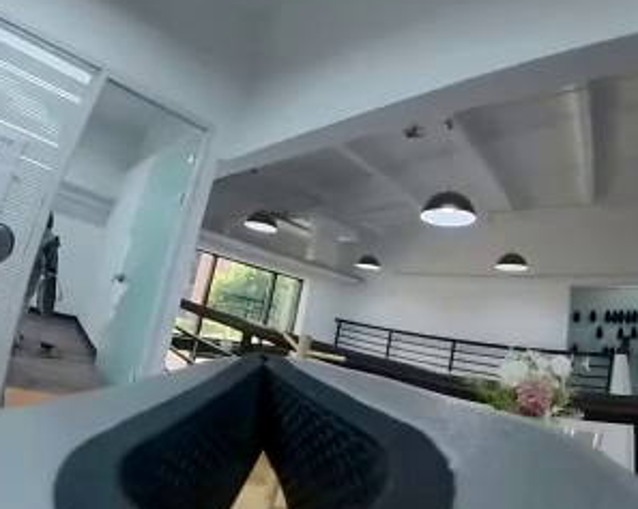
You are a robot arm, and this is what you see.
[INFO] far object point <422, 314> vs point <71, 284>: point <422, 314>
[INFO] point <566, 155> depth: 4.04m
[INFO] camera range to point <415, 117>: 1.50m
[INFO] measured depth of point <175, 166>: 2.48m
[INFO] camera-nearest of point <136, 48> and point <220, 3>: point <136, 48>
